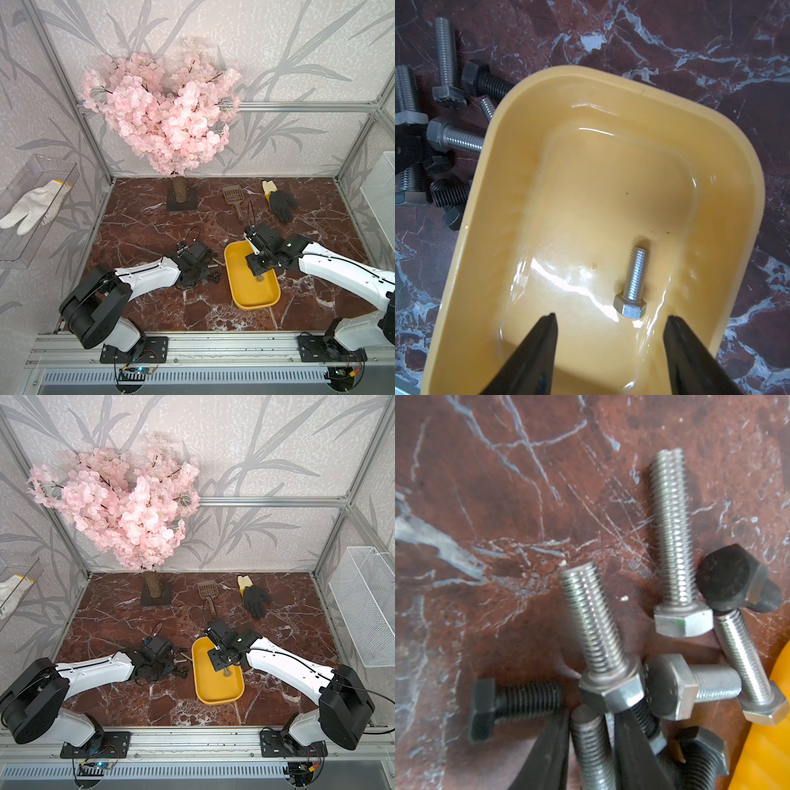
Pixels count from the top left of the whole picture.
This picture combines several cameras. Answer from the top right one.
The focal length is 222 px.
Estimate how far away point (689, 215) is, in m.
0.19
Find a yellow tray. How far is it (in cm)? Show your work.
Location: (742, 191)
Opposite edges: (463, 220), (737, 294)
Apparent size = √((737 − 463)² + (294 − 220)²) = 284 px
True size ≈ 16.5 cm
Distance from the camera = focal length × true size / apparent size = 222 × 16.5 / 284 = 12.9 cm
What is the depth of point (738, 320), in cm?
19.6
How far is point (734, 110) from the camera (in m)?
0.19
